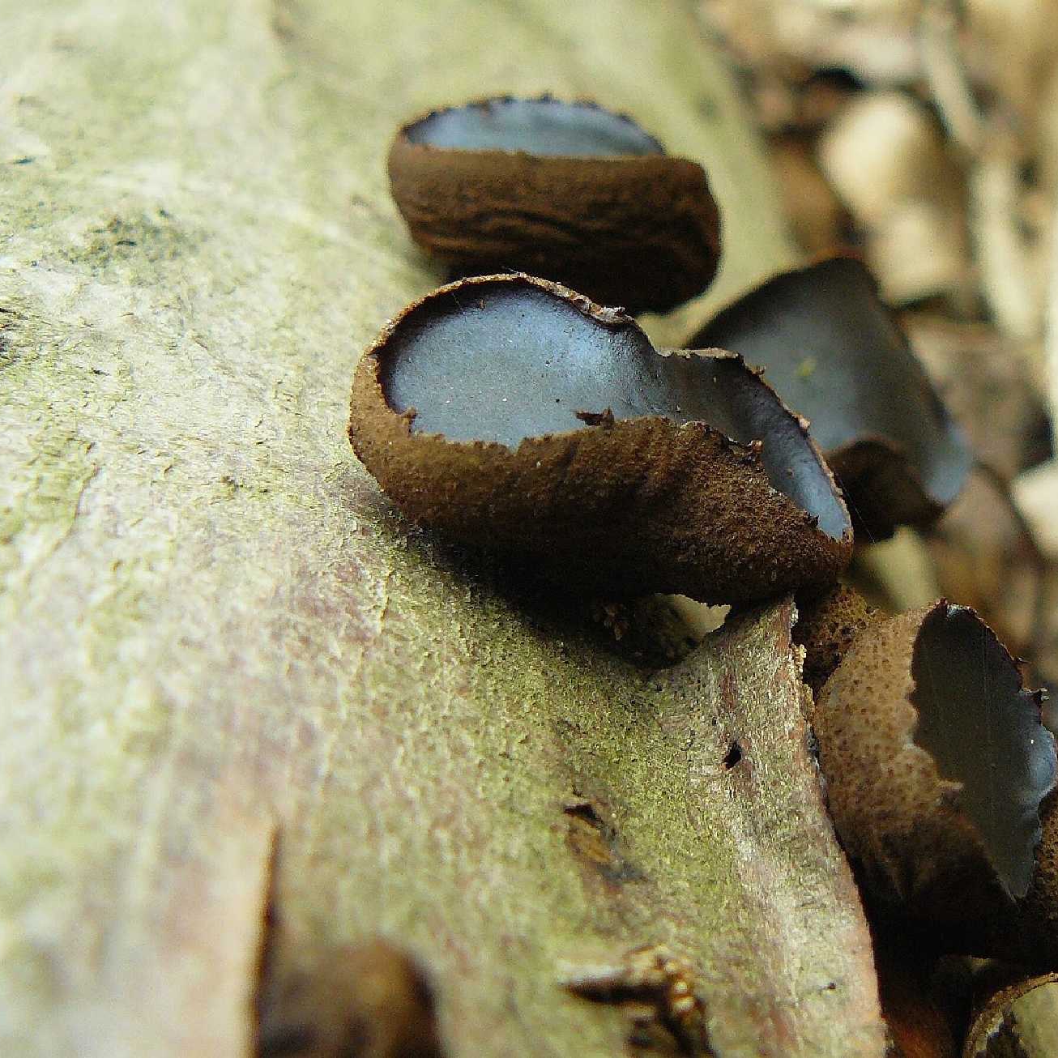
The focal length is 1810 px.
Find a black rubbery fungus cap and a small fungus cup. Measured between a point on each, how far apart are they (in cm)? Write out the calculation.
Black rubbery fungus cap: pixel (594, 448), depth: about 9.5 cm
Small fungus cup: pixel (558, 201), depth: about 11.4 cm
Offset in the image plane: about 1.7 cm
Depth offset = 11.4 - 9.5 = 1.9 cm
Straight-line distance = sqrt(offset in the image plane^2 + depth offset^2) = sqrt(1.7^2 + 1.9^2) = 2.5 cm
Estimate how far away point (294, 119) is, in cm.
12.7
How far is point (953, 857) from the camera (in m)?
0.089
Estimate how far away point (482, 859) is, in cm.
8.7
